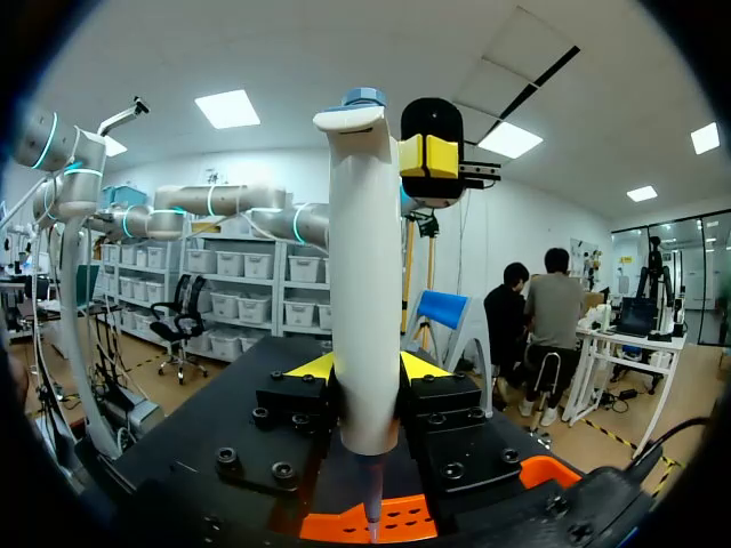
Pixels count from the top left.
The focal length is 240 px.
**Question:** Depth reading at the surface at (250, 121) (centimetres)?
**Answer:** approx. 201 cm

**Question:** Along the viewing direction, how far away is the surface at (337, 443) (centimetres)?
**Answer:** approx. 33 cm

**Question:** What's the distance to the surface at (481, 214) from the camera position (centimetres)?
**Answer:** approx. 295 cm

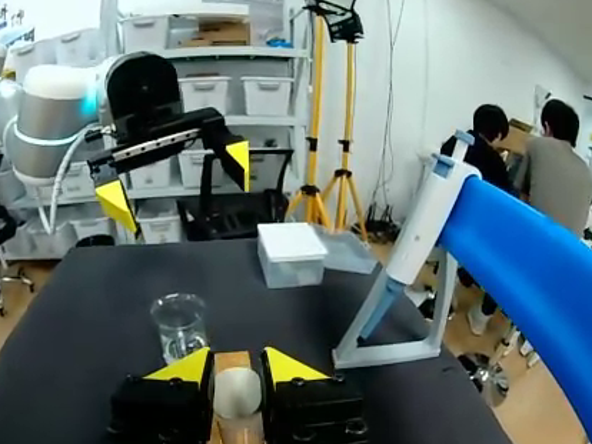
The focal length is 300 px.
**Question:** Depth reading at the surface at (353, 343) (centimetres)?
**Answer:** approx. 33 cm

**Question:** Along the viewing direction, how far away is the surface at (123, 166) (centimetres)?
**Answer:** approx. 24 cm

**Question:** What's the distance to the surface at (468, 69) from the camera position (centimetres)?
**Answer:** approx. 239 cm

